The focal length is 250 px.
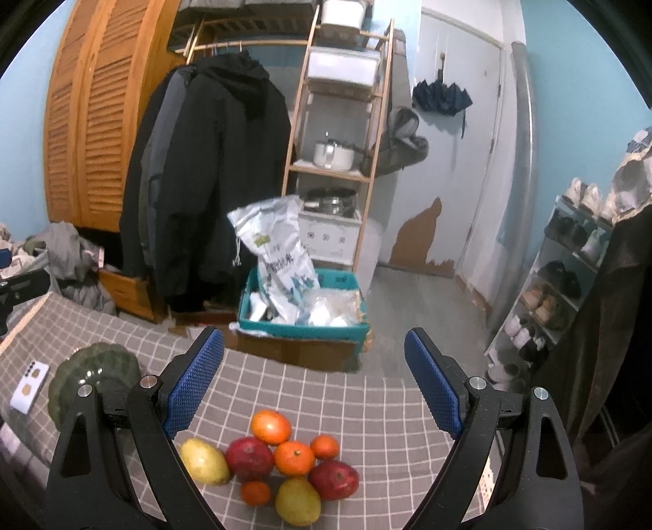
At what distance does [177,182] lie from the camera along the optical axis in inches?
22.49

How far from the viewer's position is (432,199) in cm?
156.2

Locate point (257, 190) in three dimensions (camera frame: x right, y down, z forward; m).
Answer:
(-0.180, -0.226, 0.741)

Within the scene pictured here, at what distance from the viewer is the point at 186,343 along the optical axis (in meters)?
0.462

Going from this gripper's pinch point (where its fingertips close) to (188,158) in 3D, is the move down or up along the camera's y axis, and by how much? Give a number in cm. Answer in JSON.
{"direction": "up", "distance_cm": 31.7}

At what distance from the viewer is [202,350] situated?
0.089 m

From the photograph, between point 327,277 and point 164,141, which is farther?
point 327,277

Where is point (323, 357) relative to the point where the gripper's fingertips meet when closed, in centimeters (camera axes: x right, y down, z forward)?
(2.1, 23.1, 55.5)

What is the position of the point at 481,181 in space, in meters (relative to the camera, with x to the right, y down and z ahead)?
(1.195, -0.595, 1.461)

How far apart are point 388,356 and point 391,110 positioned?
3.279ft

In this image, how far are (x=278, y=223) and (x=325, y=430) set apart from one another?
54.2 cm

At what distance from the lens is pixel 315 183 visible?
108.1 cm

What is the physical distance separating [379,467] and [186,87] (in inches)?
40.48

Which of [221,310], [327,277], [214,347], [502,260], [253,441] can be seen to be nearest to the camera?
[214,347]

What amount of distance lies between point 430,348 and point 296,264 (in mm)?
682

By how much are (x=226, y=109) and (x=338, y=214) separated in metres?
0.546

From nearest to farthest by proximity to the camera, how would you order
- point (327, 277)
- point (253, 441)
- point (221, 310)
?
point (253, 441)
point (327, 277)
point (221, 310)

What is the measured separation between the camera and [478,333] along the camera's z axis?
4.010ft

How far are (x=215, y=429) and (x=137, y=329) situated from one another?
302mm

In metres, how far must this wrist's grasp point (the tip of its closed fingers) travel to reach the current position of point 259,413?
0.298

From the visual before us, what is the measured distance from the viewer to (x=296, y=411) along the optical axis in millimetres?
396

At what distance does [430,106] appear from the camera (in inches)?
47.16

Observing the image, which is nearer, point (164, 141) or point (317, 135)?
point (164, 141)

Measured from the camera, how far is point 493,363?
3.218 feet

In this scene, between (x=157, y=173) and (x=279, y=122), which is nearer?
(x=157, y=173)

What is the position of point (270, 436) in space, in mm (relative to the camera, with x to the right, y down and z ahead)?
(-67, 256, 306)

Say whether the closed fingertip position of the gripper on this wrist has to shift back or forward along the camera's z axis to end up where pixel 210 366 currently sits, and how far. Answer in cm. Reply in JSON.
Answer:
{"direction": "back", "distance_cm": 3.6}
